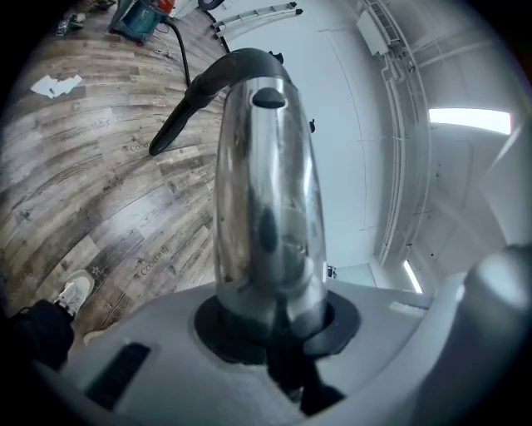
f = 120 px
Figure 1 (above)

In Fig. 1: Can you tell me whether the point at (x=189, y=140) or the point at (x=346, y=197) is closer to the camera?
The point at (x=189, y=140)
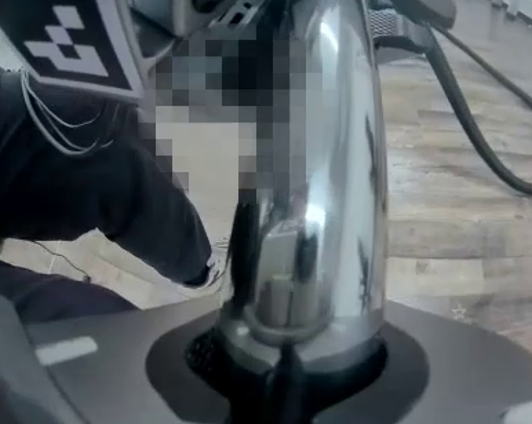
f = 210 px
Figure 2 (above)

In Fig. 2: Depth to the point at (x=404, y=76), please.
72.7 cm
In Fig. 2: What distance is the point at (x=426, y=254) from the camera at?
43.9 cm
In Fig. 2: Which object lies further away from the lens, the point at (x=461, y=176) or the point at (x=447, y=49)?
The point at (x=447, y=49)
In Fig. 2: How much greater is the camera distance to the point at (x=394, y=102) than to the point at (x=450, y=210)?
22.0 cm
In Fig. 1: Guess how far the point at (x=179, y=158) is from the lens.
75.0 cm
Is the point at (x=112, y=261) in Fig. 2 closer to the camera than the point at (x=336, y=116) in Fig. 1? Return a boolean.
True
